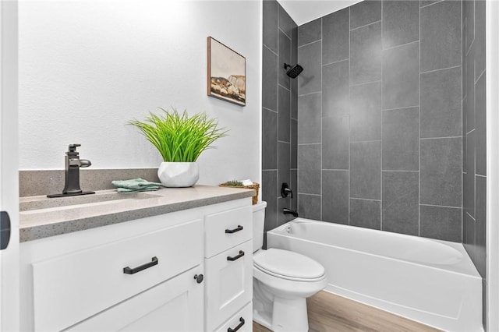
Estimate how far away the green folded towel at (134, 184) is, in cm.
107.4
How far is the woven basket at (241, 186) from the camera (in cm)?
181.3
